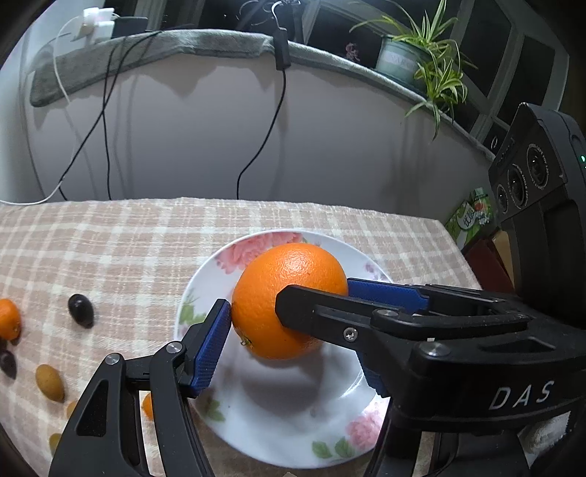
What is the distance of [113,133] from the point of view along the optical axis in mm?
254

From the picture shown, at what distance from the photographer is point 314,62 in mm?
256

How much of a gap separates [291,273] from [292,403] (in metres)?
0.092

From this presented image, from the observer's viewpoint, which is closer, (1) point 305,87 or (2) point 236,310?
(2) point 236,310

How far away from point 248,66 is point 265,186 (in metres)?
0.232

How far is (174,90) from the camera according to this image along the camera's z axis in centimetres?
24.6

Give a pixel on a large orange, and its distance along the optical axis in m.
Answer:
[262, 293], 0.107 m

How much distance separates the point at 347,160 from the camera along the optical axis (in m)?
0.420

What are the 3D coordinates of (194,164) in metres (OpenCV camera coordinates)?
(-0.164, -0.139, 0.352)

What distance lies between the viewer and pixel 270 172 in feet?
1.335

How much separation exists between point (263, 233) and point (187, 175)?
0.269 m

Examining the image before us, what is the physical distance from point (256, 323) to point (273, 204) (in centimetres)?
18.7

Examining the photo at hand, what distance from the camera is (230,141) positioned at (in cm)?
33.8

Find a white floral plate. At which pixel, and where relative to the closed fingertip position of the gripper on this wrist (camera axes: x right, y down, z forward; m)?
[293,418], offset (0.003, 0.076, -0.019)

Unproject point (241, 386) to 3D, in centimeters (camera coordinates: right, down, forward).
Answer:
(-2.9, 8.9, 11.9)

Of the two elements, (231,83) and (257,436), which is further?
(231,83)

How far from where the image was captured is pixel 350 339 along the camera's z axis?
0.071 m

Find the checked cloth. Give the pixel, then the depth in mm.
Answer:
[110,239], 170 mm

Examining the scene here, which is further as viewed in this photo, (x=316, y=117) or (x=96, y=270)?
(x=316, y=117)

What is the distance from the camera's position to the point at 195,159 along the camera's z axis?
0.345 m

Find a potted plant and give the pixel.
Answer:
(421, 59)
